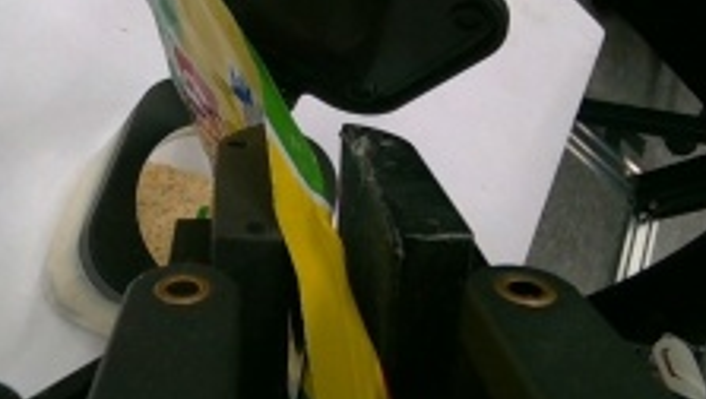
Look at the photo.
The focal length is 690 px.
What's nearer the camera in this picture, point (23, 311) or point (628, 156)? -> point (23, 311)
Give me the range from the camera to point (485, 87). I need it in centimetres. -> about 41.3 cm
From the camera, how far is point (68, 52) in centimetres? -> about 27.6 cm
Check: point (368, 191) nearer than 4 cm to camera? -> no
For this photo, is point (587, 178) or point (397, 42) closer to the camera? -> point (397, 42)
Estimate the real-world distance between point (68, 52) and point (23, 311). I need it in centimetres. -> about 11.0 cm
